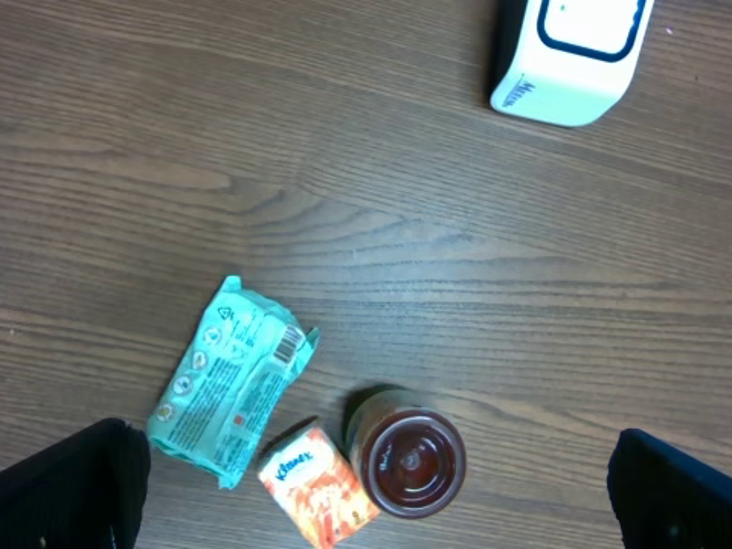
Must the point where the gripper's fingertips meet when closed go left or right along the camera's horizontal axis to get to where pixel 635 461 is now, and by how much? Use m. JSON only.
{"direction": "right", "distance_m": 0.047}

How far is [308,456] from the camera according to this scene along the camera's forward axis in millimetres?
329

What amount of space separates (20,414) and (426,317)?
28.5 cm

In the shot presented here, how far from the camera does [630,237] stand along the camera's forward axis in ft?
1.328

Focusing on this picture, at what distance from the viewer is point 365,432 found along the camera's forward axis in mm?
294

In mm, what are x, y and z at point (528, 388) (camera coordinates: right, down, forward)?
(127, 89, 384)

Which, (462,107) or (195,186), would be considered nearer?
(195,186)

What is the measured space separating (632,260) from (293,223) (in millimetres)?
277

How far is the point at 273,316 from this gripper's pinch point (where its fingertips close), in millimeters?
253

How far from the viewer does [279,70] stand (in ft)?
1.207

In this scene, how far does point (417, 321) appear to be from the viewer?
1.225 ft

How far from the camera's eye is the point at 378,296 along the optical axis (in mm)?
370

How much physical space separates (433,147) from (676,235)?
0.728 feet

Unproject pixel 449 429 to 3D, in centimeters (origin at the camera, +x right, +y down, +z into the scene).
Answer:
(4.9, 9.0, 28.8)

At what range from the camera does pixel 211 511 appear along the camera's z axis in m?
0.344

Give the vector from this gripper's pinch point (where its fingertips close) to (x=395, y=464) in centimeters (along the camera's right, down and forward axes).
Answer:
(1.6, 7.4, 18.6)

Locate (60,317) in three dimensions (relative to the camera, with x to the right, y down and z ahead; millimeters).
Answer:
(-207, 29, 336)

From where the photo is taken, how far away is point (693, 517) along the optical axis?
7.1 centimetres

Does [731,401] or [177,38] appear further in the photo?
[731,401]

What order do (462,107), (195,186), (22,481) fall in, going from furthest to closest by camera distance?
(462,107) → (195,186) → (22,481)

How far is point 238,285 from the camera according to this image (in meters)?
0.350

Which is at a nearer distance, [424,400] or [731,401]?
[424,400]

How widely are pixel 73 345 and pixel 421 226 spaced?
0.258 m

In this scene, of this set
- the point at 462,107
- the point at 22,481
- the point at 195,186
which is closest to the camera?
the point at 22,481

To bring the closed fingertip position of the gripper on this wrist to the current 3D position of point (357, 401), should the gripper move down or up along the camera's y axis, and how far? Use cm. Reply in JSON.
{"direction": "down", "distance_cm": 6.0}

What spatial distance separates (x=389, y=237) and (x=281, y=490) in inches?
7.54

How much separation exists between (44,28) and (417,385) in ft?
1.199
